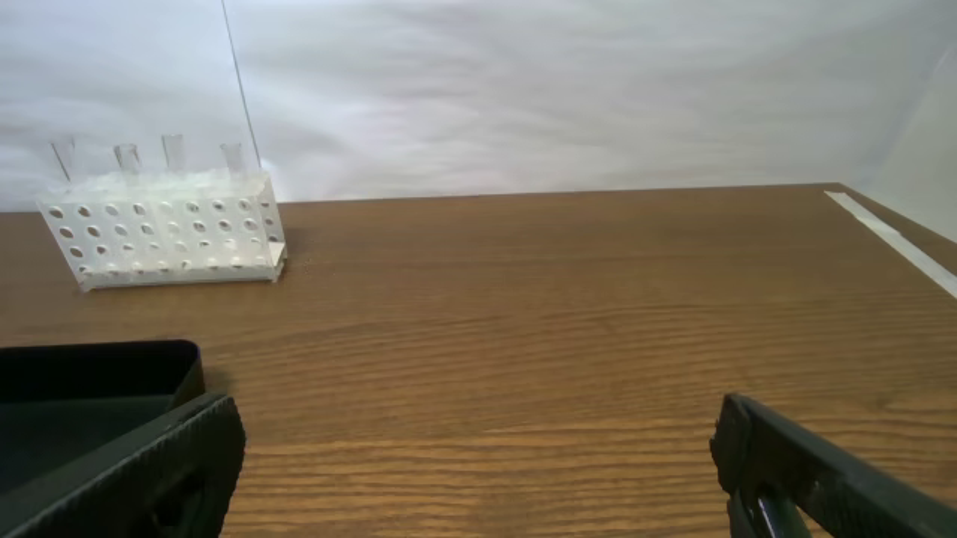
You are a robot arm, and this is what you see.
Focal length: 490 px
How far is the white perforated plastic rack at column 151, row 229 beyond where the jaws currently end, along the gripper axis, in cm? Answer: 28.3 cm.
How far is the white perforated plastic rack at column 151, row 229 laterally from where the fingertips are, in cm? Answer: Left 30.0 cm.
